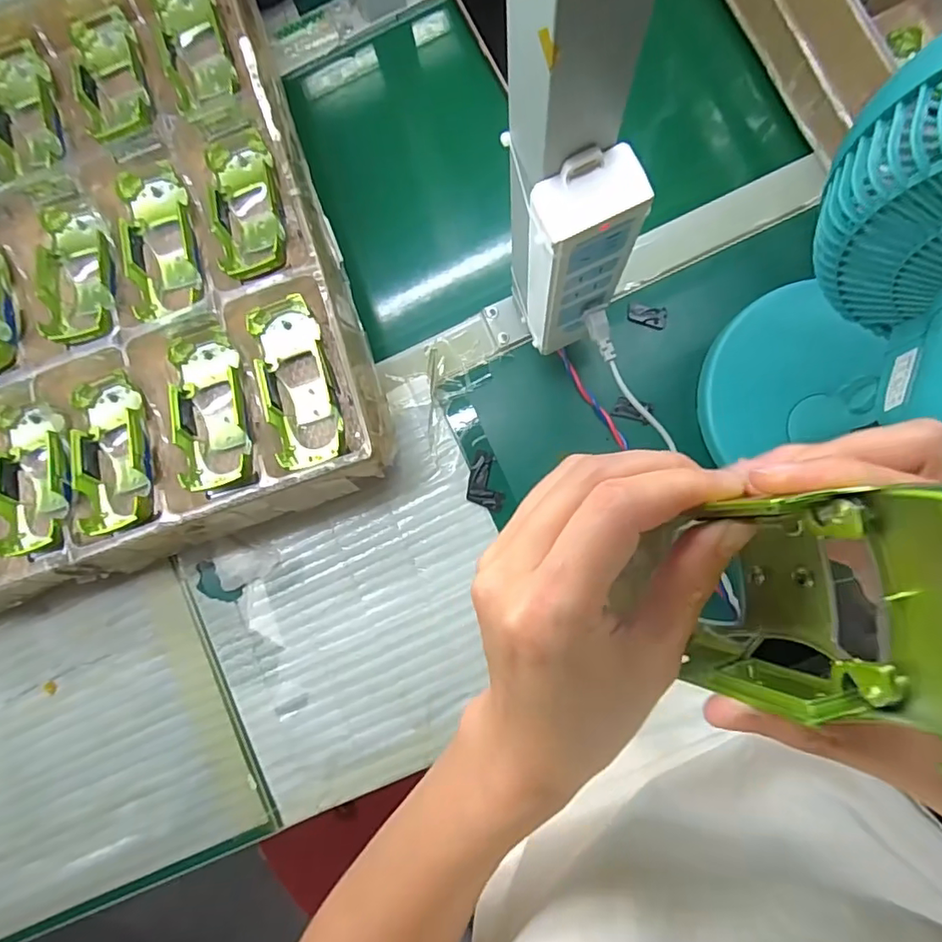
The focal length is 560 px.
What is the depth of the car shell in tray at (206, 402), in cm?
44.5
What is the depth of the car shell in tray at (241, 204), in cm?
46.1
